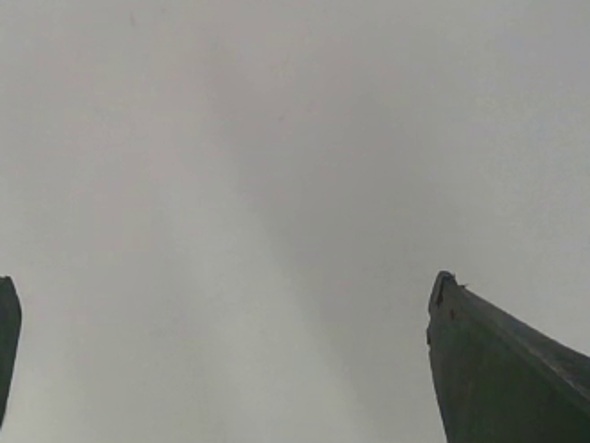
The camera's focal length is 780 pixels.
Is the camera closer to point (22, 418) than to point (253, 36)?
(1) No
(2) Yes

2

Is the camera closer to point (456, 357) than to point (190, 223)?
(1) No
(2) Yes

2

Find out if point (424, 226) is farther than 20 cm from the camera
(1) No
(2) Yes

2

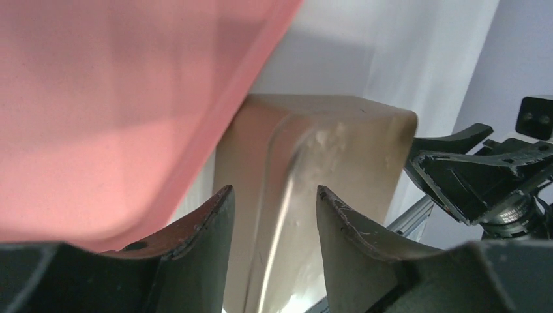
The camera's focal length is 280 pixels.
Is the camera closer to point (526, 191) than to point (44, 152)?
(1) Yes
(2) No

2

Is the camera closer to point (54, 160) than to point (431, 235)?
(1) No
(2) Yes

2

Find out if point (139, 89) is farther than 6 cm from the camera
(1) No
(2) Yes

2

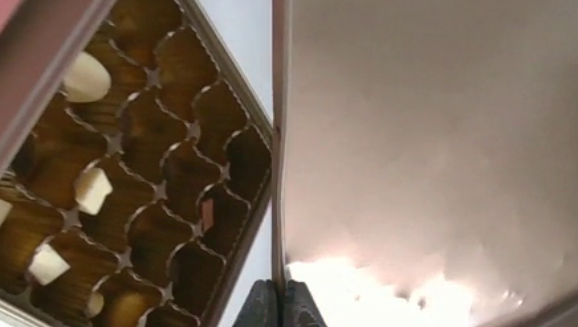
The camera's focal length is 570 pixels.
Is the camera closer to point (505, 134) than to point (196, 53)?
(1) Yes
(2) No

1

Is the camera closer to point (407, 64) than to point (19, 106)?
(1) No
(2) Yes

2

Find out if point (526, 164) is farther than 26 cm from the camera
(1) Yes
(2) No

2

